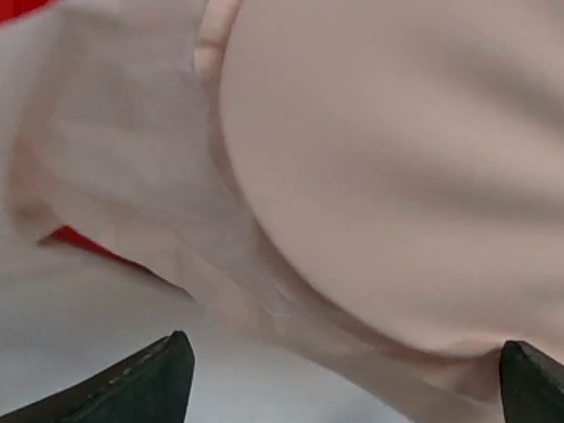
Distance of pixel (251, 138) from camera < 30 centimeters?
Yes
Checking: how far is pixel (292, 255) from my camera right now (centimeters)? A rough figure will do.
Its depth is about 13 centimeters.
Depth to pixel (563, 21), please. Answer in centimeters. A rough figure will do.
Maybe 13 centimeters.
What distance separates pixel (75, 409) from the camera (centimeters)? A rough figure will do.
I'd say 10 centimeters.
Camera distance of pixel (262, 171) (centimeters)? A rough figure will do.
13 centimeters or so.
Give the depth of pixel (355, 94) relative to the camera. Answer in centimeters. A rough figure will do.
Depth: 13 centimeters.
